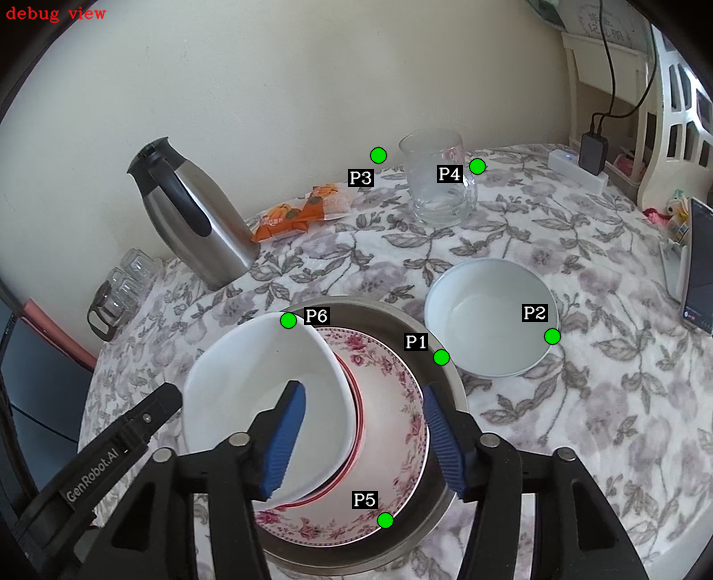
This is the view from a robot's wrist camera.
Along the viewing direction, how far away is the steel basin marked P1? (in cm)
18.8

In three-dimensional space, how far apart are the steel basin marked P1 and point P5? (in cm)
12.0

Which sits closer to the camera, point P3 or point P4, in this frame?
point P4

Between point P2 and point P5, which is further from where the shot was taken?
point P2

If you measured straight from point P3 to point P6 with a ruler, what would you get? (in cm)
47.3

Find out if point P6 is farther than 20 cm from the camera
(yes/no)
No

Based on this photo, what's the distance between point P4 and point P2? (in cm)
36.7

